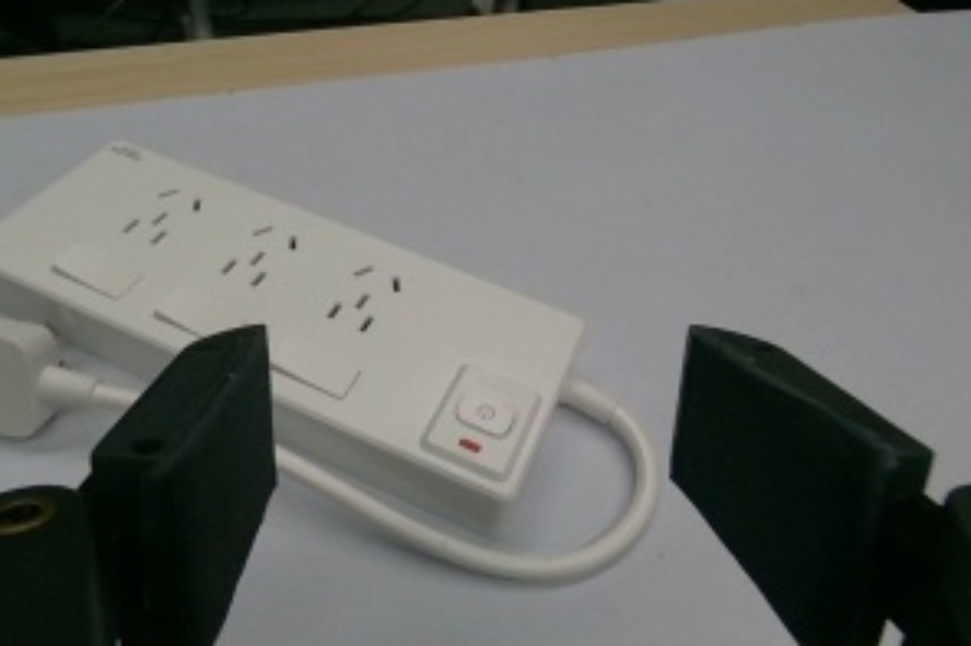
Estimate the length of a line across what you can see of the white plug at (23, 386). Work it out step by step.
True size ~ 3.6 cm
Opposite edges: (16, 437), (32, 327)
Size in pixels = sqrt((32 - 16)**2 + (437 - 327)**2) = 111 px
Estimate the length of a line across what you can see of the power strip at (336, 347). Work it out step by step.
True size ~ 20.8 cm
Opposite edges: (9, 219), (543, 429)
Size in pixels = sqrt((543 - 9)**2 + (429 - 219)**2) = 574 px
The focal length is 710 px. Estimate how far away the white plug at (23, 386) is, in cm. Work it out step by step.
Distance = focal length * true size / size in pixels = 710 * 3.6 / 111 = 23.0 cm
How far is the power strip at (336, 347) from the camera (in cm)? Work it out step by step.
Distance = focal length * true size / size in pixels = 710 * 20.8 / 574 = 25.7 cm
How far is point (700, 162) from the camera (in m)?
0.376
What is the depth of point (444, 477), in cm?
21.4
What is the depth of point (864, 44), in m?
0.498
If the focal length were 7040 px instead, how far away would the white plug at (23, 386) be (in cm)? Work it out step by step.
Distance = focal length * true size / size in pixels = 7040 * 3.6 / 111 = 228.3 cm
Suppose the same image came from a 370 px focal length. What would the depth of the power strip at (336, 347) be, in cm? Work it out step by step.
Distance = focal length * true size / size in pixels = 370 * 20.8 / 574 = 13.4 cm
